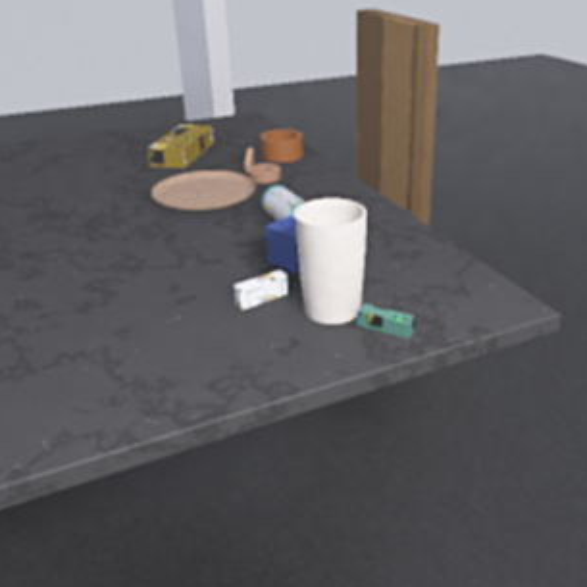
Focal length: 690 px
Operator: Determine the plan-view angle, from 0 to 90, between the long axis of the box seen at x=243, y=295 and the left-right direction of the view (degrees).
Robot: Around 33°.
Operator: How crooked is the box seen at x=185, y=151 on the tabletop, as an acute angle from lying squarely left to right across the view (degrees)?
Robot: Around 76°.
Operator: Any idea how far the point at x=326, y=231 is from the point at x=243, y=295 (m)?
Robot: Around 0.180 metres.
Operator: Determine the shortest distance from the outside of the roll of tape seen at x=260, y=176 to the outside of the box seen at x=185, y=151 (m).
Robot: Around 0.160 metres.
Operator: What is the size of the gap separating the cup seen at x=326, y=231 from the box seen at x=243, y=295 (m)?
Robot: Around 0.041 metres.
